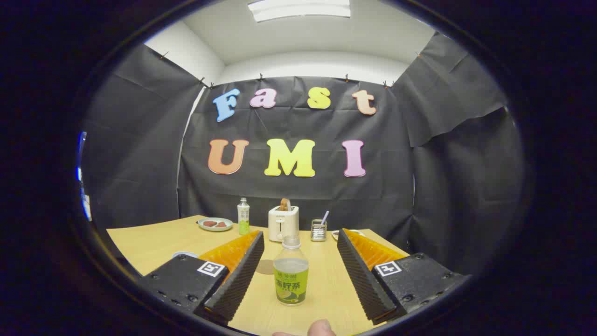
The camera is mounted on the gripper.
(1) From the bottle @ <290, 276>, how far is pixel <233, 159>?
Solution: 0.954 m.
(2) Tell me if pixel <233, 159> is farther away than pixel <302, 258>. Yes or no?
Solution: Yes.
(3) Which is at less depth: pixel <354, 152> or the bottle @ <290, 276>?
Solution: The bottle @ <290, 276>.
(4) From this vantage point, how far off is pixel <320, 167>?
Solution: 0.966 m.
